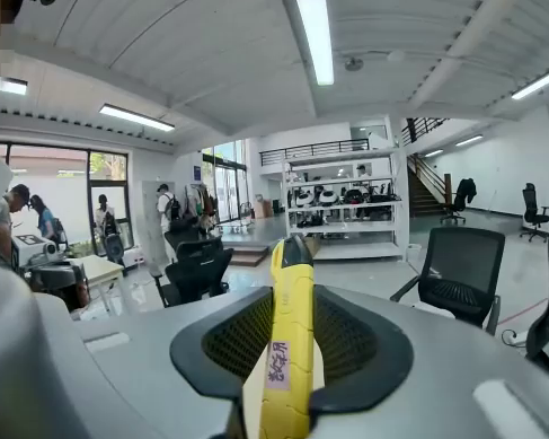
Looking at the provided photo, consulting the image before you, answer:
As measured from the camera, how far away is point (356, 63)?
1.132 meters

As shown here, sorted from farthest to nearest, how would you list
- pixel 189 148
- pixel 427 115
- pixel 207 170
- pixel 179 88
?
pixel 207 170, pixel 189 148, pixel 427 115, pixel 179 88

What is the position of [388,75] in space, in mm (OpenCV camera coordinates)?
(1567, -2022, 1569)

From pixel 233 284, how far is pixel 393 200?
2817 millimetres

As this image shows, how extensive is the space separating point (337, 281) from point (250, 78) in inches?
120.11

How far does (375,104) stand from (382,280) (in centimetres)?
305.6

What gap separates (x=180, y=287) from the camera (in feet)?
3.733

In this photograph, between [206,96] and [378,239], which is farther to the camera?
[378,239]

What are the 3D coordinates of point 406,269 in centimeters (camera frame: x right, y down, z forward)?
(198.1, 80.7, 211.5)

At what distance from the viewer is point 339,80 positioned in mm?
1869

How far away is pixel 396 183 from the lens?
2485 mm

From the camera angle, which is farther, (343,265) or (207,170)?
(207,170)

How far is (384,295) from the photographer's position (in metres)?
1.724

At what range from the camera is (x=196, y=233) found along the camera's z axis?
2769 mm

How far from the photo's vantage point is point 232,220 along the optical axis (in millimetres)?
5628

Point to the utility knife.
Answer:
(282, 370)

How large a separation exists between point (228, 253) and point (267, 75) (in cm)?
219.7

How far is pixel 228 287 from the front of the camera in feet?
8.038
